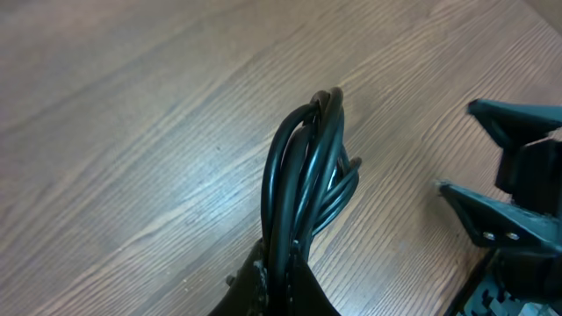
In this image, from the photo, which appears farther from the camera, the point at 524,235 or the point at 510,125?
the point at 510,125

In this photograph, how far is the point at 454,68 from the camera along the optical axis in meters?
0.547

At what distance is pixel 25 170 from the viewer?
0.353 m

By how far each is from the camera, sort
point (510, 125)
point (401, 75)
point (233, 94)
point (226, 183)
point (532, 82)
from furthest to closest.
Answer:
1. point (532, 82)
2. point (401, 75)
3. point (233, 94)
4. point (226, 183)
5. point (510, 125)

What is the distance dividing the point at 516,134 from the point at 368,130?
0.677 ft

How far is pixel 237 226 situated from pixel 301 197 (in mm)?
313

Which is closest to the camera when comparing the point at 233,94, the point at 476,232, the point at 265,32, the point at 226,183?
the point at 476,232

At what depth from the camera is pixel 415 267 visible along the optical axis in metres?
0.424

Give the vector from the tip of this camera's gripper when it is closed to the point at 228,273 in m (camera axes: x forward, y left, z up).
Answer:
(0.274, 0.068, -0.115)

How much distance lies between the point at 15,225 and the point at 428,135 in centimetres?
60.4

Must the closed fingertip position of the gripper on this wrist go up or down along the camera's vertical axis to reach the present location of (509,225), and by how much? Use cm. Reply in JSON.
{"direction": "down", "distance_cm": 2.1}

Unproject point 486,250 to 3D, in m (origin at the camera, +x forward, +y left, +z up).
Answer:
(0.454, -0.330, -0.148)

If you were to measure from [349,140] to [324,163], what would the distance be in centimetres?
37.2

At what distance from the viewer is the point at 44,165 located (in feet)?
1.177

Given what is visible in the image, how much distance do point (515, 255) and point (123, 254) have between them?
1.712ft

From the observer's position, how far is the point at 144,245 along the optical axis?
0.358 m

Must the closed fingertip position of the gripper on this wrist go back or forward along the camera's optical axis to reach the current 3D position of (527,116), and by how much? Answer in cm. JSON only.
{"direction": "forward", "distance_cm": 17.3}

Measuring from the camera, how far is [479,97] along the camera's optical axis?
21.29 inches

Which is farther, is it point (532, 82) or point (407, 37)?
point (532, 82)

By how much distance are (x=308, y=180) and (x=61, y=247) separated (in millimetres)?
380

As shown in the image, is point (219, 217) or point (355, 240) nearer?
point (219, 217)

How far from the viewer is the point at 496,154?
0.512 meters

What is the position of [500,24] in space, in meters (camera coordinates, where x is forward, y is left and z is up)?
(0.608, -0.470, 0.289)

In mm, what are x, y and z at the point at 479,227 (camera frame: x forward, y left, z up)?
(260, -181, -64)

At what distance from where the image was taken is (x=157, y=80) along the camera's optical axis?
0.420 m

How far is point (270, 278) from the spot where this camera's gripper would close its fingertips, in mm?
17

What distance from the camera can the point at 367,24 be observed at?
532 mm
